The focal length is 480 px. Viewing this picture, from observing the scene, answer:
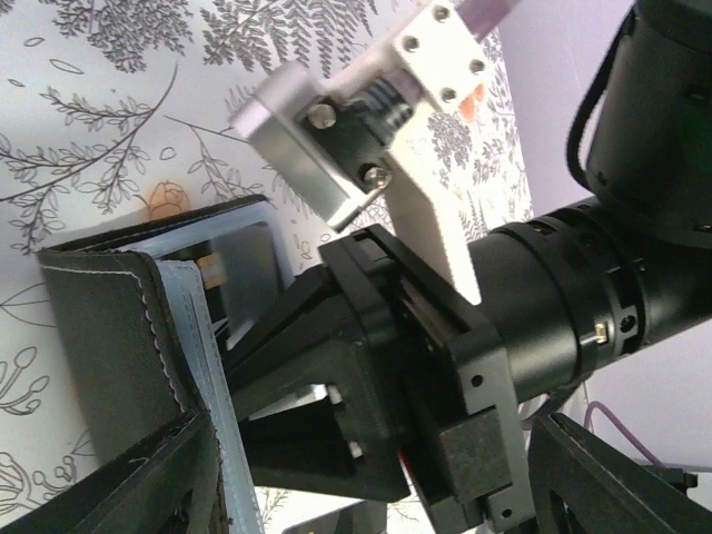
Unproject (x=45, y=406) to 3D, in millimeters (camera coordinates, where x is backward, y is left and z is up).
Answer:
(-134, 86, -39)

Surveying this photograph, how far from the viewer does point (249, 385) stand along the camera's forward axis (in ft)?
0.445

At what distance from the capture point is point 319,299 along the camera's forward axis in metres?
0.153

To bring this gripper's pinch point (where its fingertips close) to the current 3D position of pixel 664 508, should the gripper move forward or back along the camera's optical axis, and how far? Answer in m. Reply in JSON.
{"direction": "back", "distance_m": 0.039}

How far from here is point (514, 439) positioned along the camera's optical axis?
116 mm

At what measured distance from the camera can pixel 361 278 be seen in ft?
0.481

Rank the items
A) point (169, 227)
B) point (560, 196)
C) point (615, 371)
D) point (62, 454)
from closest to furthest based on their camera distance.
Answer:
point (62, 454)
point (169, 227)
point (560, 196)
point (615, 371)

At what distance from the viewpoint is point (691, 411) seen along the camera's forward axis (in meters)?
0.664

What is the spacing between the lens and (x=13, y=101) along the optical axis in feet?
0.439

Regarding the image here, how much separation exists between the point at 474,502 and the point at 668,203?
9.3cm

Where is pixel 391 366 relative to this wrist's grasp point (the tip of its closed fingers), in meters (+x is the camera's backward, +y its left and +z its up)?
(-0.035, -0.006, 0.007)

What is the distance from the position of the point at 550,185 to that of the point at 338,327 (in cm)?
56.9

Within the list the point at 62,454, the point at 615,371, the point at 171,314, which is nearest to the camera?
the point at 171,314

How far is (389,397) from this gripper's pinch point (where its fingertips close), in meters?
0.039

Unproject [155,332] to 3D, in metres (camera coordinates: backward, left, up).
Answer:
(-0.104, 0.043, -0.014)

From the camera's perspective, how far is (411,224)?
0.136 m

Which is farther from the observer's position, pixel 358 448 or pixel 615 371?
pixel 615 371

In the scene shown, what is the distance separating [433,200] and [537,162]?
55.0cm

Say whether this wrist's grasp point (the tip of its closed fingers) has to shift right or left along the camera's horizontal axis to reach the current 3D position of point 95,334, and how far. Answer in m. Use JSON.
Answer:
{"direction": "left", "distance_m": 0.072}

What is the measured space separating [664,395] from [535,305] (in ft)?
2.246

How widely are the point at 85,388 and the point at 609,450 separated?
135 millimetres

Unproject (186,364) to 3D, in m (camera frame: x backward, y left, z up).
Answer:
(-0.104, 0.036, -0.021)

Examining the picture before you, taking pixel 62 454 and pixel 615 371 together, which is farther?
pixel 615 371

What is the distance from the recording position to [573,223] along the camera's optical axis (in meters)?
0.157

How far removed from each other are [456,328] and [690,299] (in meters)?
0.084

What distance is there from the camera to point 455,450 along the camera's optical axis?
115 mm

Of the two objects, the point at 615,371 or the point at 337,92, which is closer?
the point at 337,92
